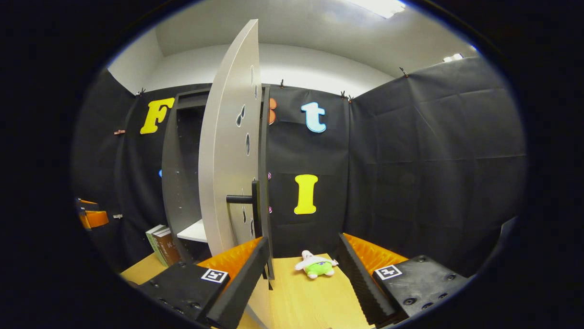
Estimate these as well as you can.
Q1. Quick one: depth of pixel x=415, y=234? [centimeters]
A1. 53.4 centimeters

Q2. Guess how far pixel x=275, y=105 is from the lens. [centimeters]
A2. 104.6 centimeters

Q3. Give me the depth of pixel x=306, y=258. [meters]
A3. 0.716 meters

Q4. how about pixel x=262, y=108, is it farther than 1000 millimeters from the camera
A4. no

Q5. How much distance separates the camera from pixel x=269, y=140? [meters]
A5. 1.019 meters

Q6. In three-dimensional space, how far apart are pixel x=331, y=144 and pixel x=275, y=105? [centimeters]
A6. 54.4 centimeters

